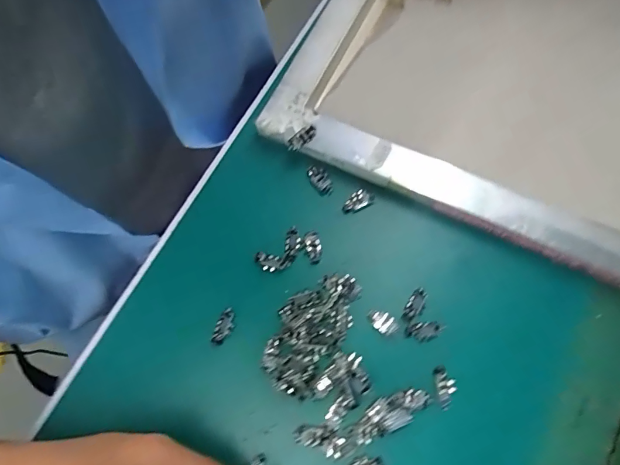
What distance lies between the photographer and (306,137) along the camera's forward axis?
0.336 metres

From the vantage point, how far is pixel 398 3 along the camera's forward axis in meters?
0.404

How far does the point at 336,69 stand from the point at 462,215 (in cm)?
16.8

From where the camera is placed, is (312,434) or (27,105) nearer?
(27,105)

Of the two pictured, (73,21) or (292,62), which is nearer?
(73,21)

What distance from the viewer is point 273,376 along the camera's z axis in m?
0.301

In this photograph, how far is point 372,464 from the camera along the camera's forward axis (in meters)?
0.279

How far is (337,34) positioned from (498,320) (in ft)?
0.908

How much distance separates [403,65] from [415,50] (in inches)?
1.51

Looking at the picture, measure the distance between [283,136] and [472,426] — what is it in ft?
0.898

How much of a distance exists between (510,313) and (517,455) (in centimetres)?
10.5

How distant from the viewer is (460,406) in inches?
13.75

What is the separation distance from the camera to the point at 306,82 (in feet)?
1.177

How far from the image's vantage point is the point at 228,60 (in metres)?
0.339

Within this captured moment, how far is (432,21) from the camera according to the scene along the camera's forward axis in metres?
0.733

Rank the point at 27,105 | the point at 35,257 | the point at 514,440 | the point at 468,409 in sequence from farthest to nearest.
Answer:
the point at 468,409, the point at 514,440, the point at 35,257, the point at 27,105

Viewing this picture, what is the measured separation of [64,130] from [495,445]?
1.181 feet

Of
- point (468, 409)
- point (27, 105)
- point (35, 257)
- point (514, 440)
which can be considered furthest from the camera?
point (468, 409)

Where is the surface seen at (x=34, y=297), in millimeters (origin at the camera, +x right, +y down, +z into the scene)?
(-178, 42, 293)

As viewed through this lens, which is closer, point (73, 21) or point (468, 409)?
point (73, 21)

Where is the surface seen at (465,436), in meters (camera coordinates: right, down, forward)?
(0.123, 0.161, 0.336)

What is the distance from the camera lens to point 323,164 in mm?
346

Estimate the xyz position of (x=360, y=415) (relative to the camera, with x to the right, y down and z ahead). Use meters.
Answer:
(0.034, 0.123, 0.290)
